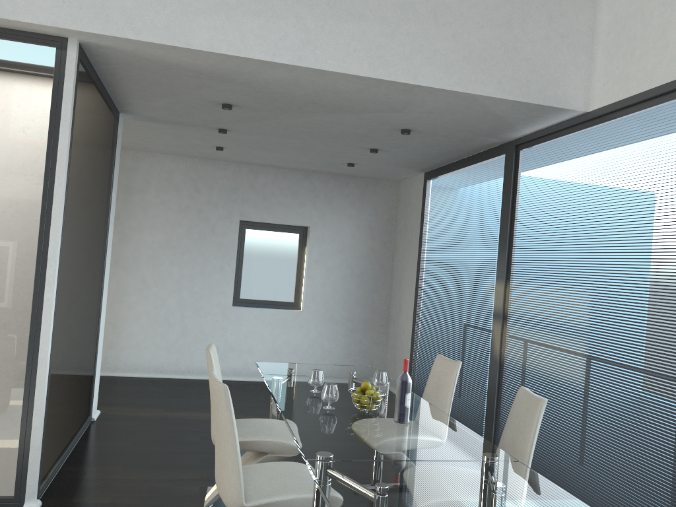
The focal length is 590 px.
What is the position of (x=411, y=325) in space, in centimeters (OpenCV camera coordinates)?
(87, 84, 689)

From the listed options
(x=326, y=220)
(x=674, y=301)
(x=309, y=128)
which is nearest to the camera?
(x=674, y=301)

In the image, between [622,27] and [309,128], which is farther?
[309,128]

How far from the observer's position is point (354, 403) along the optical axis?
3353 millimetres

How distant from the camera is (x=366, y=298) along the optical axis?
7.68 metres

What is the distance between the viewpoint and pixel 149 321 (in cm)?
706

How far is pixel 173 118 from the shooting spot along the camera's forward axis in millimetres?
5185

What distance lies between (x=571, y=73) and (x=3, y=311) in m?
3.85

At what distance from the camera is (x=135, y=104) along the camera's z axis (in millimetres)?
4805

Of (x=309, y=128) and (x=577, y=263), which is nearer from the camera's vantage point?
(x=577, y=263)

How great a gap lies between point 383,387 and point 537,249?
165 cm

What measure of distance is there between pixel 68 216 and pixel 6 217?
0.36 metres

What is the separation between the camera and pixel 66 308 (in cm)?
374

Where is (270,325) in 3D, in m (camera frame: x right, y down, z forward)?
(-0.85, 0.91, 7.39)

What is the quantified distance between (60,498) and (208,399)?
8.91 ft

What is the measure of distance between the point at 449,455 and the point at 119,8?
9.64ft

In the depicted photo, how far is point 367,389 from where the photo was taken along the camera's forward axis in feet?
10.4

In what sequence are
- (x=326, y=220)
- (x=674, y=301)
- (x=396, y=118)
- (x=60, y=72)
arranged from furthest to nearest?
1. (x=326, y=220)
2. (x=396, y=118)
3. (x=60, y=72)
4. (x=674, y=301)

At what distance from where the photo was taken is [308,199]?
7506 millimetres

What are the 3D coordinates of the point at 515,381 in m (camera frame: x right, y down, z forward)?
(1.40, 1.01, 4.61)

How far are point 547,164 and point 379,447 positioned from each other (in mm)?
2823

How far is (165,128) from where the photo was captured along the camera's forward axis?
222 inches

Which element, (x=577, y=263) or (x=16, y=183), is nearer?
(x=16, y=183)
